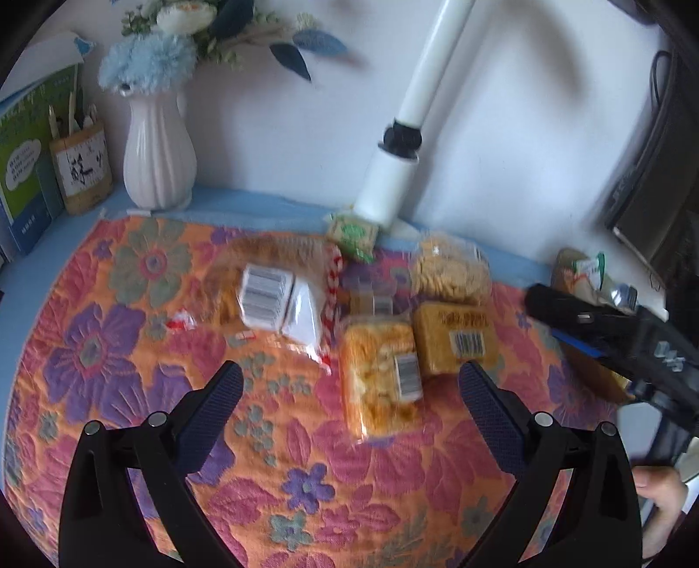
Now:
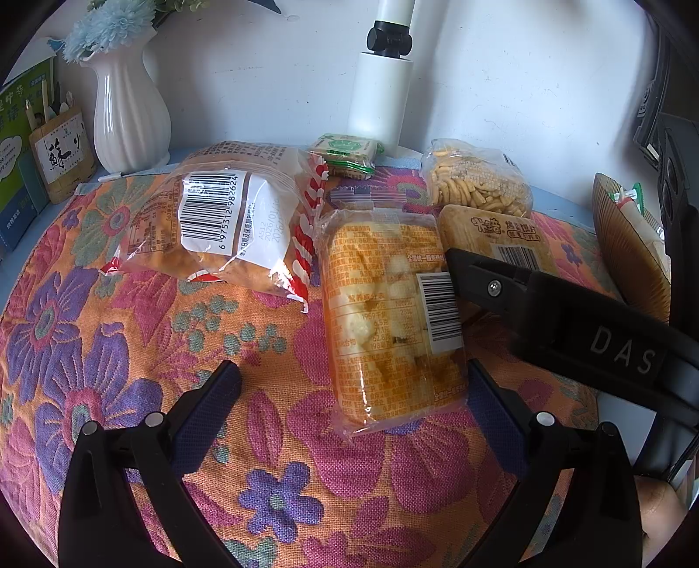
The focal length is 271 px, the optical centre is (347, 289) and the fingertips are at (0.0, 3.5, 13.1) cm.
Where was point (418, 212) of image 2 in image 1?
[401, 309]
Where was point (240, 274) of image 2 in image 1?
[281, 342]
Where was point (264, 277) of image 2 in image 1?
[300, 347]
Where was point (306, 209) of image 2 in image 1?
[329, 300]
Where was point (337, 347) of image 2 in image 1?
[348, 396]
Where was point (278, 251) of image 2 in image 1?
[312, 334]
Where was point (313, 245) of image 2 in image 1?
[333, 328]
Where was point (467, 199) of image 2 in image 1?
[440, 290]
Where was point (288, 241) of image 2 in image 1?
[319, 328]
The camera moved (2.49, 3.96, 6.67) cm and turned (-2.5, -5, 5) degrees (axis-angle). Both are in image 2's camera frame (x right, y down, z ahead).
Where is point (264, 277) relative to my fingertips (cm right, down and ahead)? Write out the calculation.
In image 1: (300, 347)
Lens distortion: small
Without the rotation = (300, 347) rotated by (2.5, 5, -5) degrees = (329, 337)
Parallax in x = 329 − 264 = 65 px
Pixels from centre = 329 − 347 = -18 px
Depth = (focal length × move right − pixels from centre × move ahead) / parallax = (271 × 2.49 − (-18) × 6.67) / 65 = (674.79 − (-120.06)) / 65 = 794.85 / 65 = 12.2 cm
Right of the camera ≈ -3.9 cm
Down from the camera ≈ -0.6 cm
From the fingertips = (right, down, depth) − fingertips = (-3.9, -0.6, 12.2) − (0.0, 3.5, 13.1) = (-3.9, -4.1, -0.9) cm
Would the fingertips close on that exact spot? no
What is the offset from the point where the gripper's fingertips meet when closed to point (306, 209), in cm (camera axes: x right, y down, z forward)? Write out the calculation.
In image 1: (329, 300)
Lens distortion: small
Without the rotation = (329, 300) rotated by (2.5, 5, -5) degrees = (353, 289)
Parallax in y = 289 − 209 = 80 px
Pixels from centre = 289 − 289 = 0 px
Depth = (focal length × move down − pixels from centre × move ahead) / parallax = (271 × 3.96 − 0 × 6.67) / 80 = (1073.16 − 0) / 80 = 1073.16 / 80 = 13.4 cm
Right of the camera ≈ -2.1 cm
Down from the camera ≈ -4.1 cm
From the fingertips = (right, down, depth) − fingertips = (-2.1, -4.1, 13.4) − (0.0, 3.5, 13.1) = (-2.1, -7.6, 0.3) cm
Would the fingertips close on that exact spot? no
